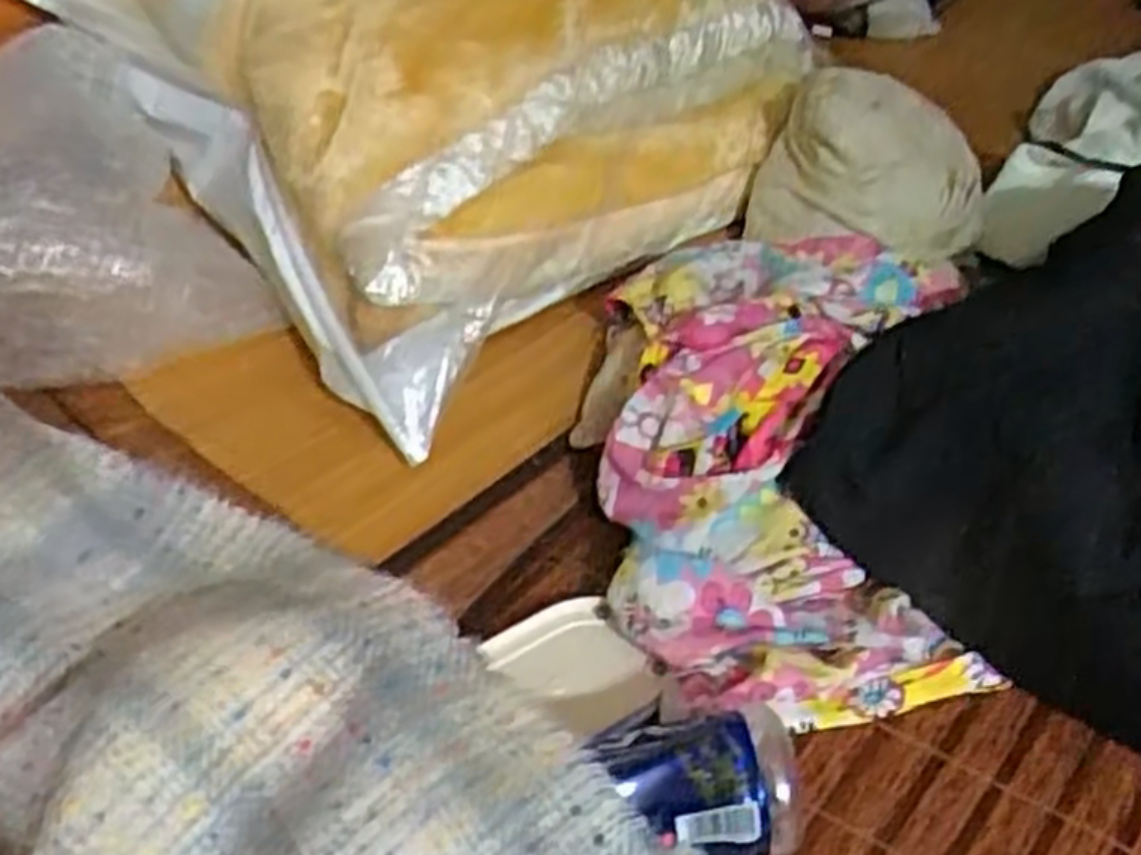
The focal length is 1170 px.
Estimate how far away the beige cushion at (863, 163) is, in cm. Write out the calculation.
Endpoints: (750, 187), (983, 187)
Real size: about 15.4 cm
Size in pixels = 983 - 750 = 233 px
Depth = focal length * real size / size in pixels = 1170 * 15.4 / 233 = 77.3 cm
